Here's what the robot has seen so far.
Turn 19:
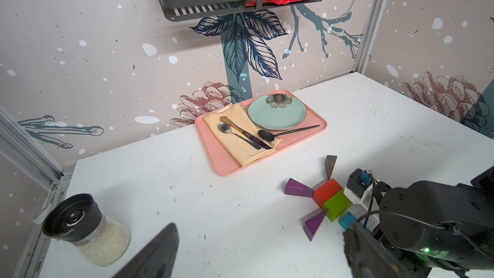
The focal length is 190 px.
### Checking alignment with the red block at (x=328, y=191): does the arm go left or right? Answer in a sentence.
The answer is right.

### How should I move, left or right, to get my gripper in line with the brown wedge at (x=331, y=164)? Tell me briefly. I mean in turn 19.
Right, I think.

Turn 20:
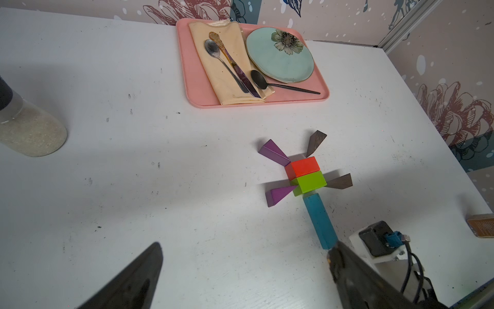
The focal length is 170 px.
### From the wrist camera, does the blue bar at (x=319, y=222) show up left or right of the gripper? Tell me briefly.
Right, judging by the image.

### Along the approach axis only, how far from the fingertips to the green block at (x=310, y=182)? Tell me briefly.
Close to 211 millimetres.

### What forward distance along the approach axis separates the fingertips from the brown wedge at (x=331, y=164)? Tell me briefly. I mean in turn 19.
Estimated 310 millimetres.

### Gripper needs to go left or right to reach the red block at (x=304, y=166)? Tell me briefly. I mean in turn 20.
Right!

